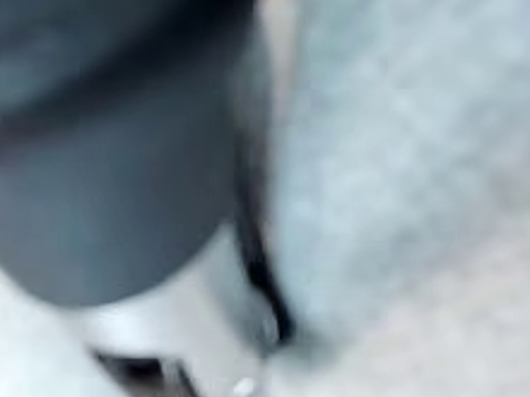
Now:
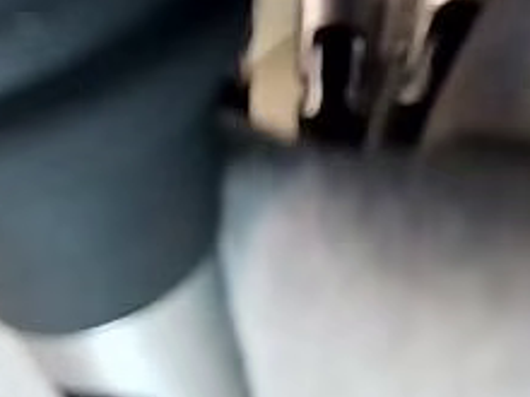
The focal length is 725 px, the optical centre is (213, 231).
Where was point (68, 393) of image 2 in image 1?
on the gripper
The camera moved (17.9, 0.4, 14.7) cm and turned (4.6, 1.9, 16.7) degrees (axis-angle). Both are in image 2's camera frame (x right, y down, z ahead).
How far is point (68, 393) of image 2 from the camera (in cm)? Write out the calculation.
Match in image 1: it moves with the camera, so can't triangulate
Depth by eye ≈ 9.2 cm
